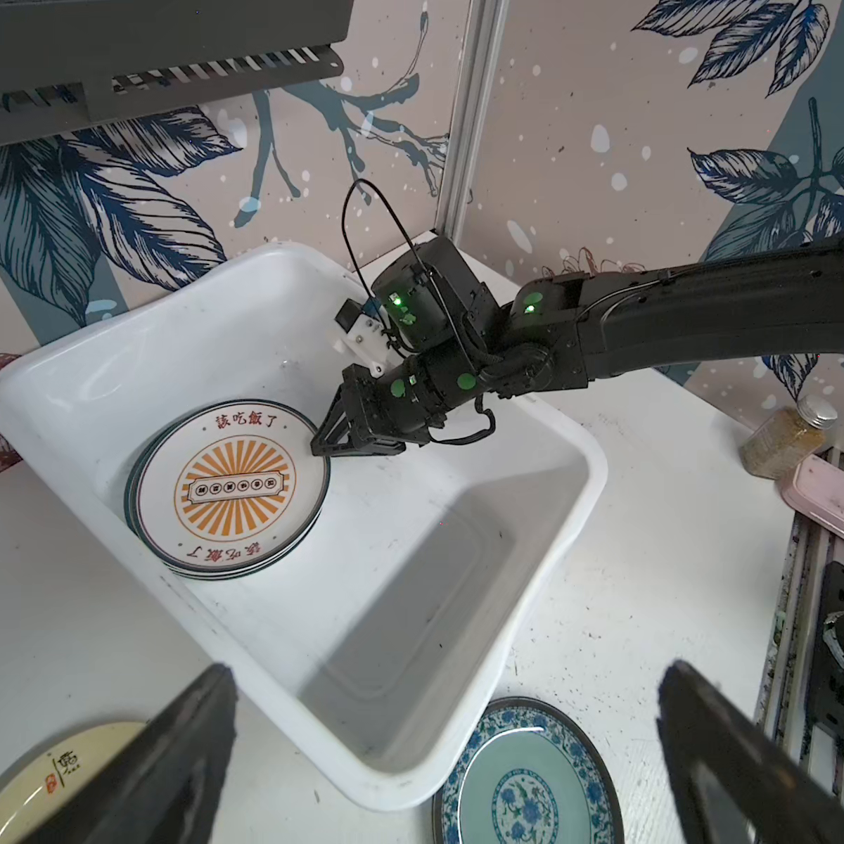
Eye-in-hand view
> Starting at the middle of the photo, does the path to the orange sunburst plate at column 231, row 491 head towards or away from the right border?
Away from.
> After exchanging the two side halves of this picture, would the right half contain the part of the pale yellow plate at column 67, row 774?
Yes.
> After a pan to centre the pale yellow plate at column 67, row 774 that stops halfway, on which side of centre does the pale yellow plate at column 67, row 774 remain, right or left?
Left.
